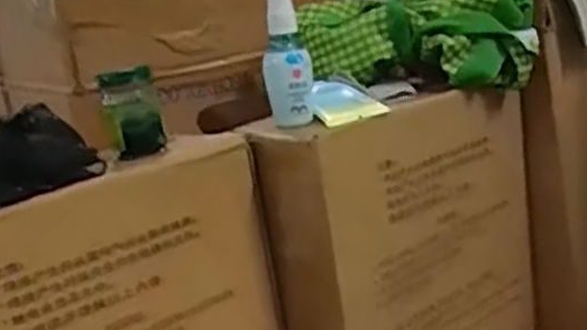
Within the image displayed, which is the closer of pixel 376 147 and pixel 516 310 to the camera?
pixel 376 147

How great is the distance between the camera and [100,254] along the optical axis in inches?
23.23

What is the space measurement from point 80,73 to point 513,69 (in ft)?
1.41

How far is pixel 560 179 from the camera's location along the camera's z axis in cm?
81.5

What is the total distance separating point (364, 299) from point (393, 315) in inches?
1.88

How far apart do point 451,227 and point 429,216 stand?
0.04 m

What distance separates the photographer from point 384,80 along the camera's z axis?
0.81 meters

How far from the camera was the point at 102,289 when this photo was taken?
594mm

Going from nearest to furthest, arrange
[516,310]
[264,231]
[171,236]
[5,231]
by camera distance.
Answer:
[5,231] → [171,236] → [264,231] → [516,310]

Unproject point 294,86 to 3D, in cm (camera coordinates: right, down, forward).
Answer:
(0.1, -6.3, 67.4)

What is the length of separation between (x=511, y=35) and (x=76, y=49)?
42.7cm

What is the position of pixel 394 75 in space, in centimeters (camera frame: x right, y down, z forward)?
(9.9, -8.7, 81.7)

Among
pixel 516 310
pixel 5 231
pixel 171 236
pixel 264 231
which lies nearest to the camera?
pixel 5 231

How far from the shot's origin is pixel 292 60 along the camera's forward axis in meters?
0.68

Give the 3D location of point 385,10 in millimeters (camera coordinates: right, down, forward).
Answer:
(86, -143, 775)

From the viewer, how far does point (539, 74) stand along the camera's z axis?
2.612ft

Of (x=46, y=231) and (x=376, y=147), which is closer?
(x=46, y=231)

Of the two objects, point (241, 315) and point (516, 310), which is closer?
point (241, 315)

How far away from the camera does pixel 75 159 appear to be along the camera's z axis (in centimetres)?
59.7

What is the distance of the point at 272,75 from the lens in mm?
678

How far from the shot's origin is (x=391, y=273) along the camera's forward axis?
2.311ft

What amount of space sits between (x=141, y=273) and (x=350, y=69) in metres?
0.29

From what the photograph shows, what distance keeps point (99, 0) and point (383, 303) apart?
0.42 m
